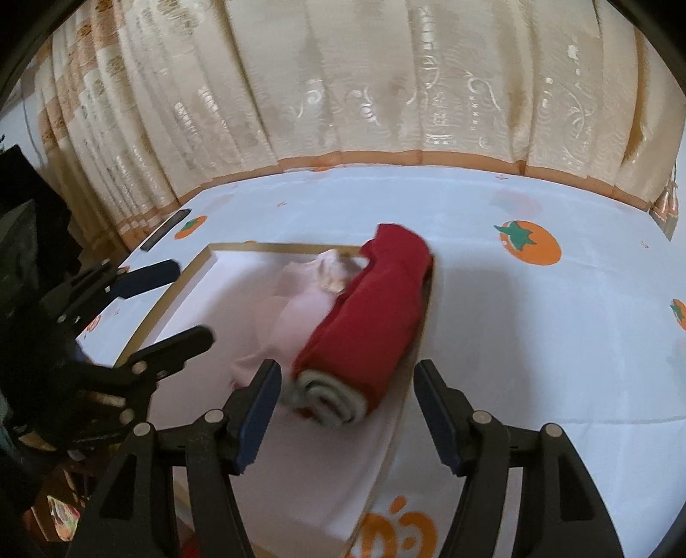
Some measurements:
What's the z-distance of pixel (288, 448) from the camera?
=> roughly 16.1cm
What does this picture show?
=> Black robot grippers are near a shallow white box holding a rolled red cloth and a crumpled pink cloth, on a table with a white fruit-patterned cover in front of beige curtains.
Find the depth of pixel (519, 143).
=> roughly 31.3cm
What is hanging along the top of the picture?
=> It is a beige patterned curtain.
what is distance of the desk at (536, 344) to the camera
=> roughly 16.7cm
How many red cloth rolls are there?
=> Just one.
